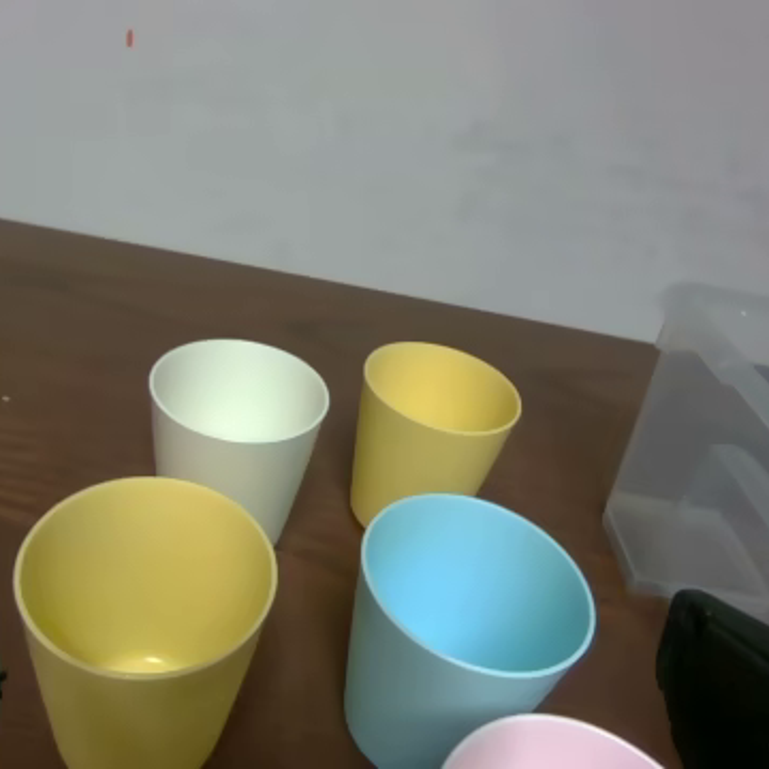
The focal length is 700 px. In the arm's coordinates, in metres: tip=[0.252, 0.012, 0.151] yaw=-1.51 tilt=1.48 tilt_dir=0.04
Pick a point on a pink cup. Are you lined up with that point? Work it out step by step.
Pink cup: pixel (520, 735)
Going straight down, the gripper lands: below the picture
Offset right in the picture ≈ 0.081 m
Offset up in the picture ≈ 0.054 m
Picture right, in the arm's axes = (cos(yaw), sin(yaw)) = (cos(-1.51), sin(-1.51)) = (0.061, -0.998)
Picture up, in the arm's axes = (-sin(yaw), cos(yaw)) = (0.998, 0.061)
Move = offset right · picture right + offset up · picture up = 0.081 · (0.061, -0.998) + 0.054 · (0.998, 0.061) = (0.059, -0.078) m
Goal = tip + move = (0.252, 0.012) + (0.059, -0.078) = (0.311, -0.066) m
Distance to move = √(0.059² + (-0.078)²) = 0.098 m
Lined up (within 0.02 m)? 0.098 ≥ 0.02, so no
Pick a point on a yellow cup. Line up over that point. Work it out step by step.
Yellow cup: pixel (417, 447)
Going straight down, the gripper lands: below the picture
Offset right in the picture ≈ 0.066 m
Offset up in the picture ≈ 0.181 m
Picture right, in the arm's axes = (cos(yaw), sin(yaw)) = (cos(-1.51), sin(-1.51)) = (0.061, -0.998)
Picture up, in the arm's axes = (-sin(yaw), cos(yaw)) = (0.998, 0.061)
Move = offset right · picture right + offset up · picture up = 0.066 · (0.061, -0.998) + 0.181 · (0.998, 0.061) = (0.185, -0.055) m
Goal = tip + move = (0.252, 0.012) + (0.185, -0.055) = (0.437, -0.043) m
Distance to move = √(0.185² + (-0.055)²) = 0.193 m
Lined up before the move (within 0.02 m)? 0.193 ≥ 0.02, so no
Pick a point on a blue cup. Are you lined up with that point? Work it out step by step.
Blue cup: pixel (473, 611)
Going straight down, the gripper lands: below the picture
Offset right in the picture ≈ 0.090 m
Offset up in the picture ≈ 0.122 m
Picture right, in the arm's axes = (cos(yaw), sin(yaw)) = (cos(-1.51), sin(-1.51)) = (0.061, -0.998)
Picture up, in the arm's axes = (-sin(yaw), cos(yaw)) = (0.998, 0.061)
Move = offset right · picture right + offset up · picture up = 0.090 · (0.061, -0.998) + 0.122 · (0.998, 0.061) = (0.127, -0.082) m
Goal = tip + move = (0.252, 0.012) + (0.127, -0.082) = (0.379, -0.070) m
Distance to move = √(0.127² + (-0.082)²) = 0.151 m
Lined up (within 0.02 m)? 0.151 ≥ 0.02, so no
